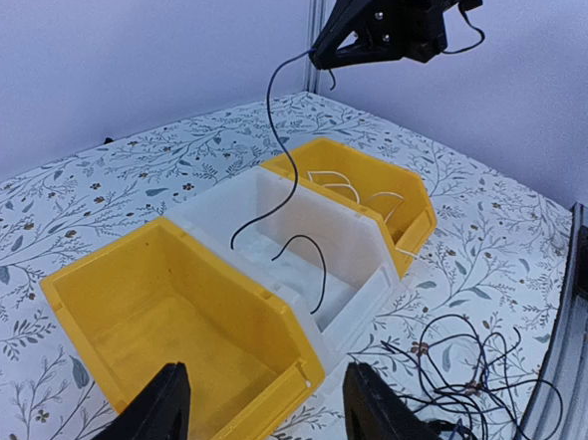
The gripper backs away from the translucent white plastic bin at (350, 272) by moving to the left.
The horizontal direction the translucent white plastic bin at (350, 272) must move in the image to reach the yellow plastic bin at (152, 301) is left.
